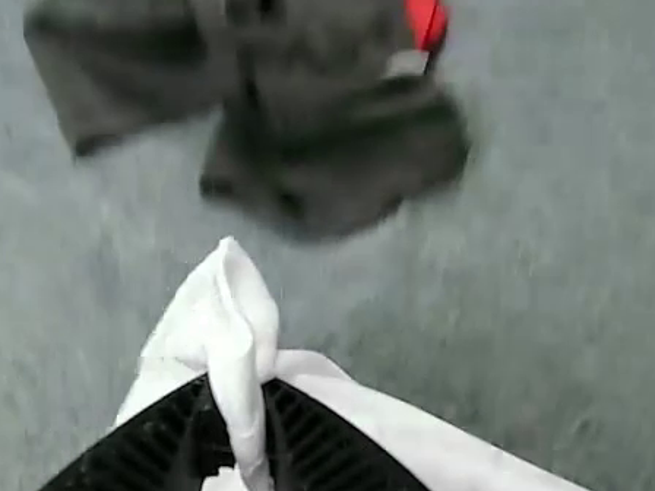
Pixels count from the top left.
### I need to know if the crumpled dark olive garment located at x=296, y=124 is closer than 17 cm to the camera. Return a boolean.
false

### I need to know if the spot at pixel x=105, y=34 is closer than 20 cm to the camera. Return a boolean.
false

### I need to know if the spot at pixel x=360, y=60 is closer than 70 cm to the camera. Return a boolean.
true

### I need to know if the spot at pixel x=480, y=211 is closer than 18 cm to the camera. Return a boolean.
false

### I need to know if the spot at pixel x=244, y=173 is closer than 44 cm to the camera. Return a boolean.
true

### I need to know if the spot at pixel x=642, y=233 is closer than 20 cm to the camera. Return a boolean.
false

